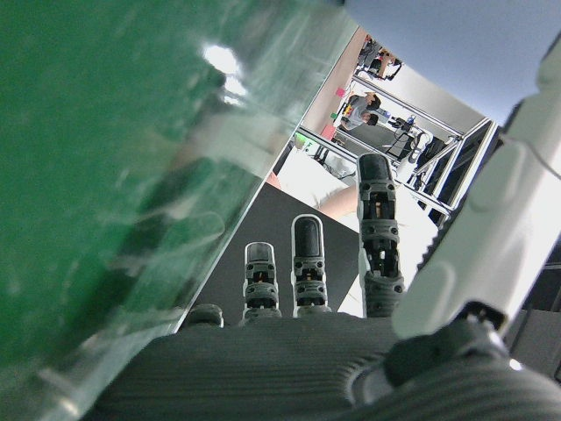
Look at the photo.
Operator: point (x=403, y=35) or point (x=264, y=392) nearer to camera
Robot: point (x=264, y=392)
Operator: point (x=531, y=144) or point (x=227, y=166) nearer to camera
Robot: point (x=531, y=144)
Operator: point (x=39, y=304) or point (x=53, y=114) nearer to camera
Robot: point (x=53, y=114)
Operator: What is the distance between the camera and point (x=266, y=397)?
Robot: 7.1 cm
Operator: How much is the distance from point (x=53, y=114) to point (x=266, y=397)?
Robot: 5.6 cm
